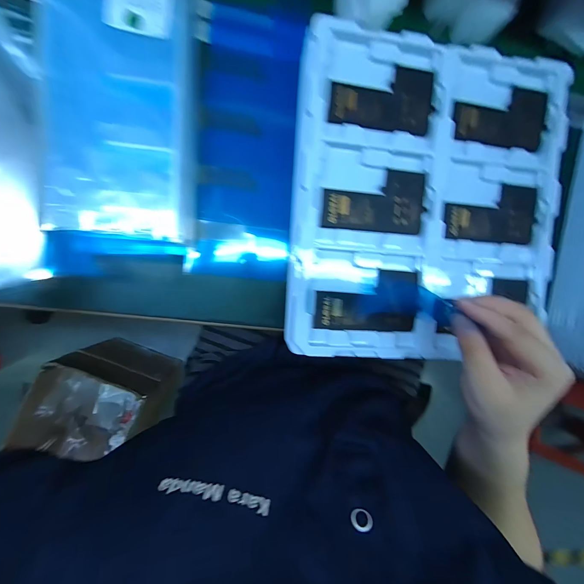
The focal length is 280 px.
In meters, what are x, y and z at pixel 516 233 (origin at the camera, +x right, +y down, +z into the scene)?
(0.247, -0.065, 0.302)

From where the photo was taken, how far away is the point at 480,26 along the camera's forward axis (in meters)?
0.309

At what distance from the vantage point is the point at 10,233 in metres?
0.283

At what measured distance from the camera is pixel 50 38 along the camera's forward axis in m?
0.240

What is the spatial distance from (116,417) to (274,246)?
0.858 meters

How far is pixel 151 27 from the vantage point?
0.251 m

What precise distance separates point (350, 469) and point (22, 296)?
0.352m

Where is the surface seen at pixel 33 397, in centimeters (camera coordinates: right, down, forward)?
(-58.8, 23.9, 63.2)

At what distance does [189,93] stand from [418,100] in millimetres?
229

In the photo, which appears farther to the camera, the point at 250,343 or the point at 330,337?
the point at 250,343

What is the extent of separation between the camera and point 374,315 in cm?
28.9

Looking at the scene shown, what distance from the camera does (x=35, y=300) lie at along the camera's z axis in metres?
0.288

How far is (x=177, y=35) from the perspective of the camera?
255mm

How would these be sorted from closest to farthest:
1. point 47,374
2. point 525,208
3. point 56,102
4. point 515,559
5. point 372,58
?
1. point 515,559
2. point 56,102
3. point 372,58
4. point 525,208
5. point 47,374

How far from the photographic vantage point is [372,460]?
0.211 metres

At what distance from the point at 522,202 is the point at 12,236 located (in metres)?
0.543

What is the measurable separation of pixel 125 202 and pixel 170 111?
95 mm

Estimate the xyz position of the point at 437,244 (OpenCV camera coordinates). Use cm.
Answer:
(15.1, -5.0, 28.6)

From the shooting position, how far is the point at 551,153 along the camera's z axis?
0.297 m

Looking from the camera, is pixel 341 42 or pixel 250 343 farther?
pixel 250 343

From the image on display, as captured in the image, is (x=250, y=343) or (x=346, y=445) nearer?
(x=346, y=445)

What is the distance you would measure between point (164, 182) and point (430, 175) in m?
0.265

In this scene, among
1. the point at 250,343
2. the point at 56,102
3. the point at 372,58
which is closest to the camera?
the point at 56,102
